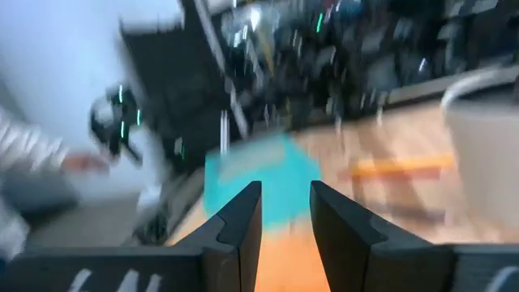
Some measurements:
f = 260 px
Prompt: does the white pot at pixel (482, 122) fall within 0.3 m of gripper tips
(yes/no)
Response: yes

